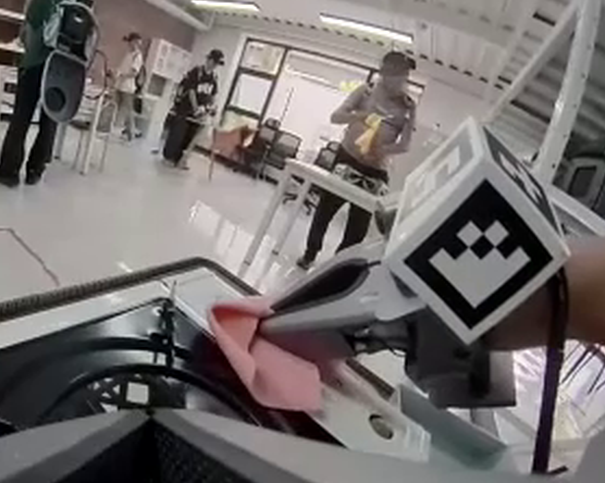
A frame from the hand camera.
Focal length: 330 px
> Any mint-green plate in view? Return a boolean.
False
> Find the distance between the spot at (179,5) and the camera.
4.68 m.
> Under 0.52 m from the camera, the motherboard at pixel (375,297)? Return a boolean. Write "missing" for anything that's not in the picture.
missing
> How far does the cloth at pixel (270,353) lie from the point of view of this shot? Write "missing" for anything that's not in the picture.
0.24 m.
